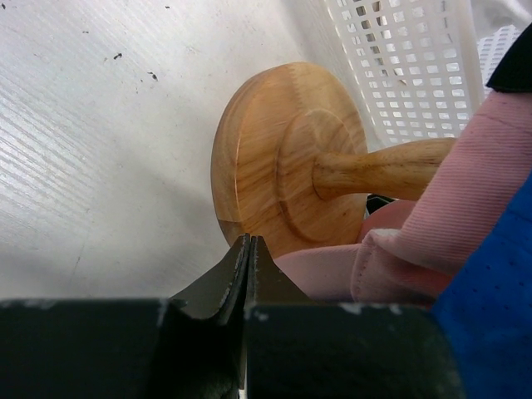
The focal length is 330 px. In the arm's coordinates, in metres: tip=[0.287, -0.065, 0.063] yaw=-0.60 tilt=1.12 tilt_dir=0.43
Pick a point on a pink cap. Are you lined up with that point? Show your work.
Pink cap: pixel (465, 190)
Spot straight below the gripper: (193, 233)
Gap right in the image ≈ -0.011 m (as if seen from straight overhead; perspective puts the point's pixel right of the landing spot)
Gap up in the image ≈ 0.021 m
Image right, in the arm's axes = (cos(yaw), sin(yaw)) = (cos(-0.60), sin(-0.60)) = (0.825, -0.565)
Image up, in the arm's axes = (-sin(yaw), cos(yaw)) = (0.565, 0.825)
Move = gap right × image right + gap up × image up = -0.011 × (0.825, -0.565) + 0.021 × (0.565, 0.825) = (0.003, 0.024) m
New position = tip + move = (0.287, -0.065) + (0.003, 0.024) = (0.290, -0.041) m
Length of the move = √(0.003² + 0.024²) = 0.024 m
Lined up (within 0.02 m)? 0.024 ≥ 0.02, so no
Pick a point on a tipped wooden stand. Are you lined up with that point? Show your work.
Tipped wooden stand: pixel (274, 157)
Spot straight below the gripper: (193, 233)
Gap right in the image ≈ 0.039 m
Gap up in the image ≈ 0.044 m
Image right, in the arm's axes = (cos(yaw), sin(yaw)) = (cos(-0.60), sin(-0.60)) = (0.825, -0.565)
Image up, in the arm's axes = (-sin(yaw), cos(yaw)) = (0.565, 0.825)
Move = gap right × image right + gap up × image up = 0.039 × (0.825, -0.565) + 0.044 × (0.565, 0.825) = (0.057, 0.014) m
New position = tip + move = (0.287, -0.065) + (0.057, 0.014) = (0.344, -0.051) m
Length of the move = √(0.057² + 0.014²) = 0.059 m
Lined up (within 0.02 m)? 0.059 ≥ 0.02, so no
